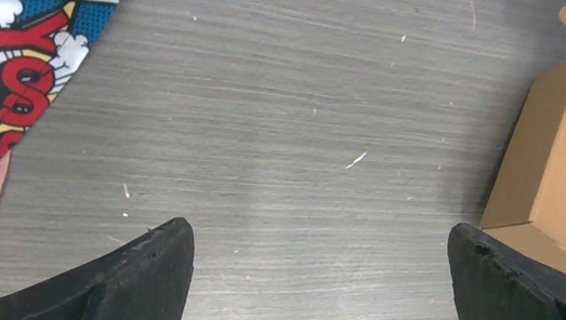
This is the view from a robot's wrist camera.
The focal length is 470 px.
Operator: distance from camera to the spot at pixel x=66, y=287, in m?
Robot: approximately 0.093 m
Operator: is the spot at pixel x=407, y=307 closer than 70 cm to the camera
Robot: yep
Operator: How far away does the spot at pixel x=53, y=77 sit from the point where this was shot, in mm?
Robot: approximately 348 mm
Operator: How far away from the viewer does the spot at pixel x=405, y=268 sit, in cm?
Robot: approximately 40.8 cm
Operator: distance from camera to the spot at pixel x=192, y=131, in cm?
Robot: approximately 37.3 cm
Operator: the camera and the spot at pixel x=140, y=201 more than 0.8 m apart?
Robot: nope
